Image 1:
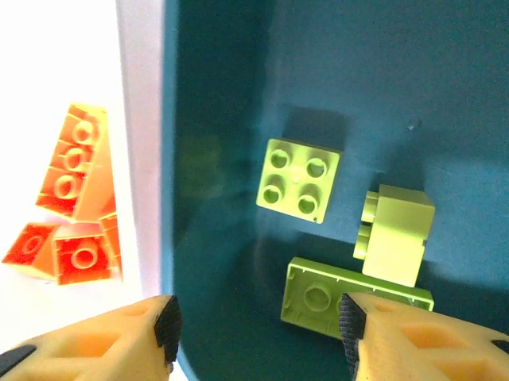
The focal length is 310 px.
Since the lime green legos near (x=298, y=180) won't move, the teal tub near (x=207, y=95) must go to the right in the image to meet it.
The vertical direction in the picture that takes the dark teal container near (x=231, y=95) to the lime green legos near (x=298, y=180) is down.
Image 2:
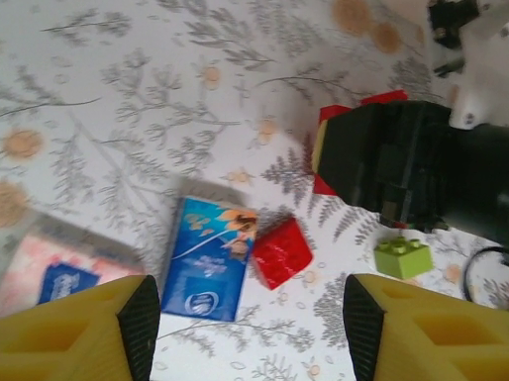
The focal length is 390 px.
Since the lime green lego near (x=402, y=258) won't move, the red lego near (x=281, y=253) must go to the right in the image to meet it.
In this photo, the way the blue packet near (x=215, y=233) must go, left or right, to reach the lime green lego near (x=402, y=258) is right.
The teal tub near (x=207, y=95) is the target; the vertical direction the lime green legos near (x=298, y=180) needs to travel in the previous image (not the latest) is up.
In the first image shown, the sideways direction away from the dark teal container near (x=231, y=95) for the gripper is right.
